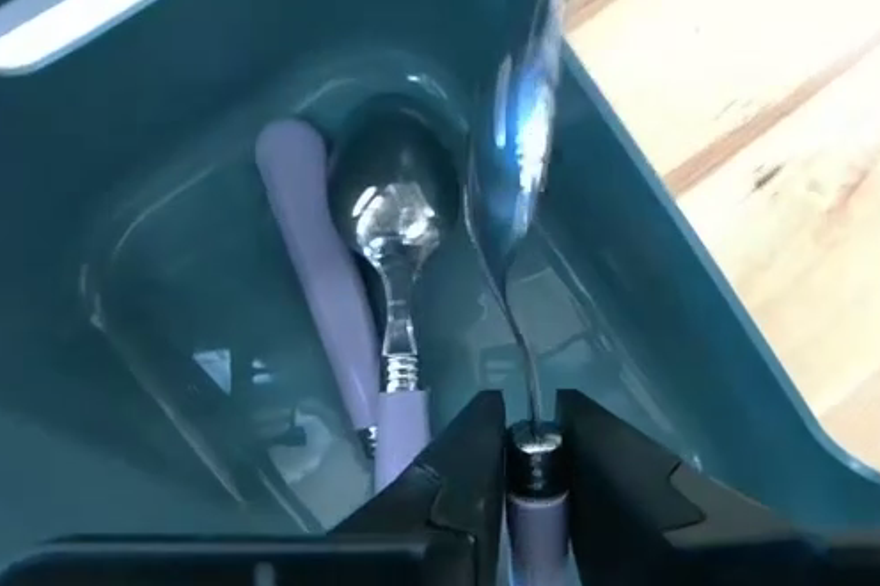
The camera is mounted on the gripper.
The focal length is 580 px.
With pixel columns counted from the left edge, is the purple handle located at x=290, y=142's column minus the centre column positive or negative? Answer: Negative
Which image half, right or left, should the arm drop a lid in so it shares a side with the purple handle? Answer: Left
